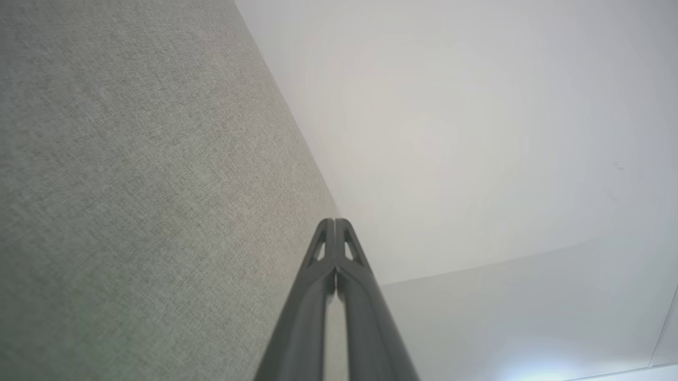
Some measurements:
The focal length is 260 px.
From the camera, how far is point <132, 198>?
146 mm

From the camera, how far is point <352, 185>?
716 mm

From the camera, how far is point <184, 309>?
154 mm

